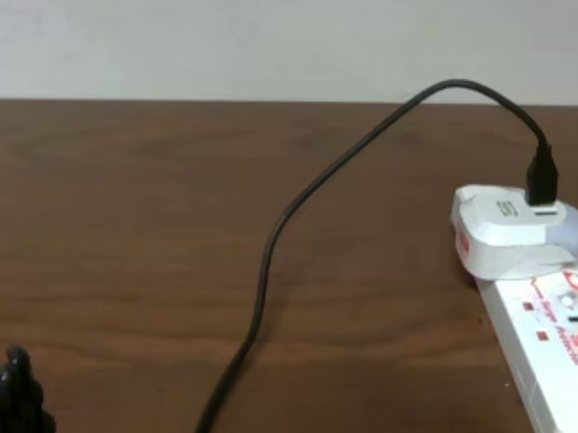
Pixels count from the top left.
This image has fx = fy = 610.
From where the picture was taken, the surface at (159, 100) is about 62.6 centimetres away.
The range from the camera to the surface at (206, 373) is 32.5 centimetres.
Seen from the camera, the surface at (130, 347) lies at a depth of 34.2 centimetres.
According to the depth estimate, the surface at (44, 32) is 58.8 centimetres from the camera.
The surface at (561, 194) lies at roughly 46.6 centimetres from the camera.
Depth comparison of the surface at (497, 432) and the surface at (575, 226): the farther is the surface at (575, 226).
